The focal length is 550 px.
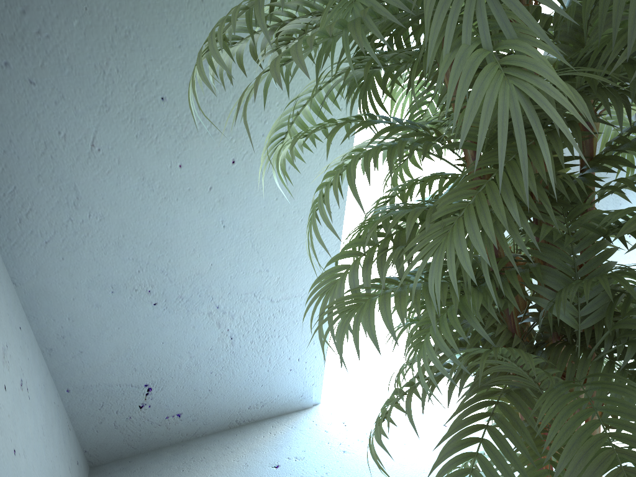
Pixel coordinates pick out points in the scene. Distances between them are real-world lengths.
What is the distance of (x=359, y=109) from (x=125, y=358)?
153 centimetres

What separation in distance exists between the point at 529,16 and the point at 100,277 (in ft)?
5.31

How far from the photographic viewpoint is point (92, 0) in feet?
4.24

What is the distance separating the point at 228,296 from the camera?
2.09 m

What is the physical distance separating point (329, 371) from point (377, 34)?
2642 mm

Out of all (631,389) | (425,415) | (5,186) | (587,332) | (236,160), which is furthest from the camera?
(425,415)

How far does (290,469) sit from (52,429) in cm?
91

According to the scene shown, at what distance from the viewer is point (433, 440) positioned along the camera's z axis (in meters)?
2.30

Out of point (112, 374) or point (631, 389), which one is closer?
point (631, 389)

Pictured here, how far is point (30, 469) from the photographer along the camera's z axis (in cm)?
154

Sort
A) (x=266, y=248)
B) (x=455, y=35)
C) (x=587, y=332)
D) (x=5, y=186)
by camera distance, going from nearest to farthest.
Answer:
(x=455, y=35), (x=587, y=332), (x=5, y=186), (x=266, y=248)

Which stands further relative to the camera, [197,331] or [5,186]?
[197,331]

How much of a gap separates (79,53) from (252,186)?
25.4 inches

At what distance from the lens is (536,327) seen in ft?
9.24

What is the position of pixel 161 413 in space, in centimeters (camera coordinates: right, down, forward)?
(-69, 77, 243)

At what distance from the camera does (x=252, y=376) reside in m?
2.48

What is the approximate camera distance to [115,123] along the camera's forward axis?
4.93ft

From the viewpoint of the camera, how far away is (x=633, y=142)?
80cm

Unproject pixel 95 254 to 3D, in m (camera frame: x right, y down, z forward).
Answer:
(-0.71, 0.05, 1.76)

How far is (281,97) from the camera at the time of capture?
1.63 meters

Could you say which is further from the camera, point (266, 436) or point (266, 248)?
point (266, 436)

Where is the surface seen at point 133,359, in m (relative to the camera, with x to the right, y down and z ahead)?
(-0.72, 0.47, 2.14)

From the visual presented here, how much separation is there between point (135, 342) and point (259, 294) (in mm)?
499
